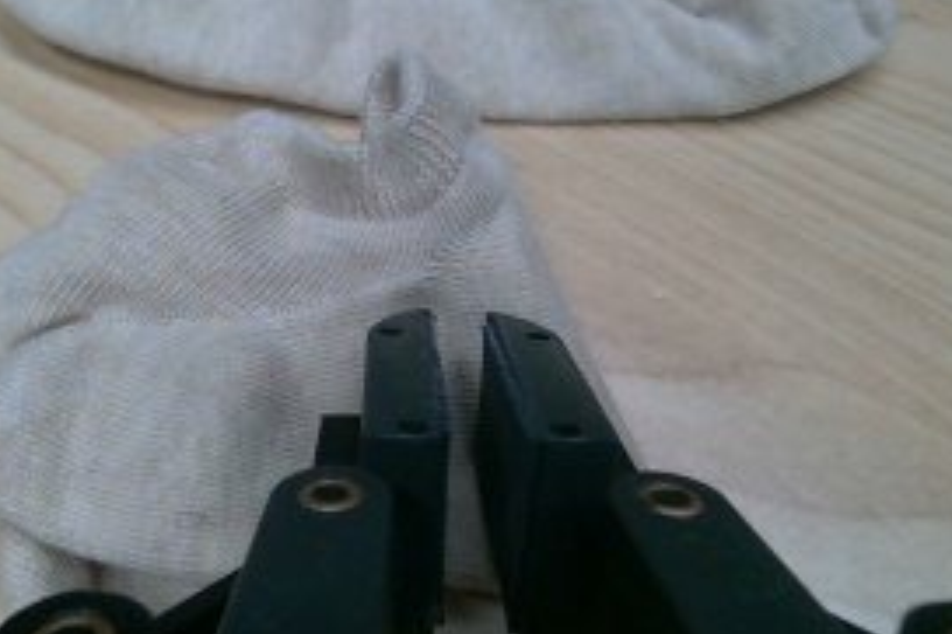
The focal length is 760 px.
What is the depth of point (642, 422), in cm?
11.6
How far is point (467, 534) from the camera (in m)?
0.091
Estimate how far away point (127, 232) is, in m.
0.099
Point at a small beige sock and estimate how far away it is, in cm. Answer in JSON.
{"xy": [621, 26], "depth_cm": 14.9}
